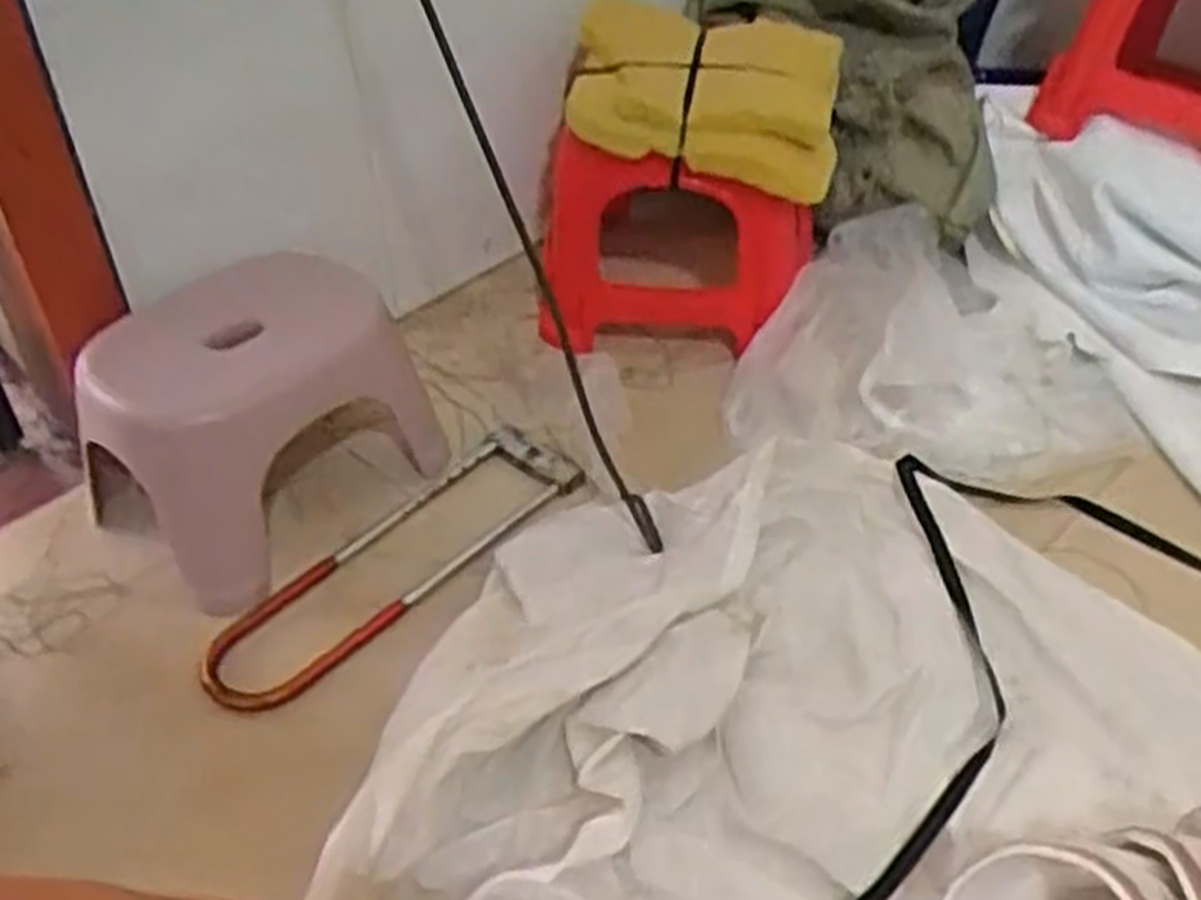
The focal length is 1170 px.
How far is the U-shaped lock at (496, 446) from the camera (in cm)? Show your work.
Edge pixels: (212, 700), (555, 452)
Real size ~ 39.3 cm
Apparent size = sqrt((555 - 212)**2 + (700 - 452)**2) = 423 px
Distance = focal length * real size / apparent size = 1170 * 39.3 / 423 = 108.7 cm
